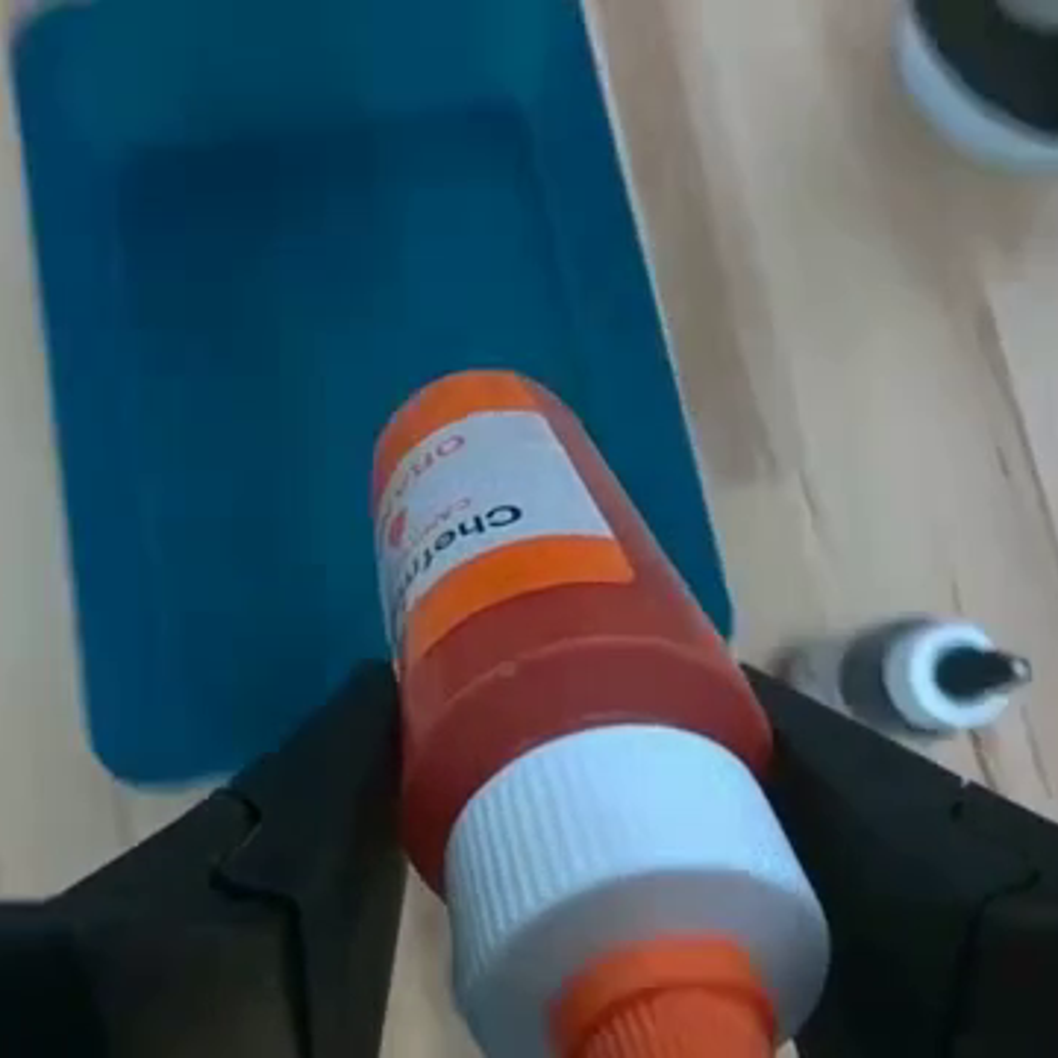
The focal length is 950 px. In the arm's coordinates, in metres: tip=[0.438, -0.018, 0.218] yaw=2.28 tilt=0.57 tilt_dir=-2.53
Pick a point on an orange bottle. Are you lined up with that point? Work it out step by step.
Orange bottle: pixel (542, 662)
Where the gripper would land: (563, 696)
Offset right in the picture ~ -0.006 m
Offset up in the picture ~ 0.002 m
Picture right, in the arm's axes = (cos(yaw), sin(yaw)) = (cos(2.28), sin(2.28)) = (-0.651, 0.759)
Picture up, in the arm's axes = (-sin(yaw), cos(yaw)) = (-0.759, -0.651)
Move = offset right * picture right + offset up * picture up = -0.006 * (-0.651, 0.759) + 0.002 * (-0.759, -0.651) = (0.002, -0.006) m
New position = tip + move = (0.438, -0.018) + (0.002, -0.006) = (0.440, -0.024) m
Distance to move = sqrt(0.002**2 + (-0.006)**2) = 0.006 m
Lined up (within 0.02 m)? 0.006 < 0.02, so yes
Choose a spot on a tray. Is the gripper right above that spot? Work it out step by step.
Tray: pixel (321, 295)
Where the gripper would land: (563, 696)
Offset right in the picture ~ -0.054 m
Offset up in the picture ~ 0.158 m
Picture right, in the arm's axes = (cos(yaw), sin(yaw)) = (cos(2.28), sin(2.28)) = (-0.651, 0.759)
Picture up, in the arm's axes = (-sin(yaw), cos(yaw)) = (-0.759, -0.651)
Move = offset right * picture right + offset up * picture up = -0.054 * (-0.651, 0.759) + 0.158 * (-0.759, -0.651) = (-0.085, -0.144) m
New position = tip + move = (0.438, -0.018) + (-0.085, -0.144) = (0.353, -0.162) m
Distance to move = sqrt((-0.085)**2 + (-0.144)**2) = 0.167 m
Lined up (within 0.02 m)? 0.167 >= 0.02, so no
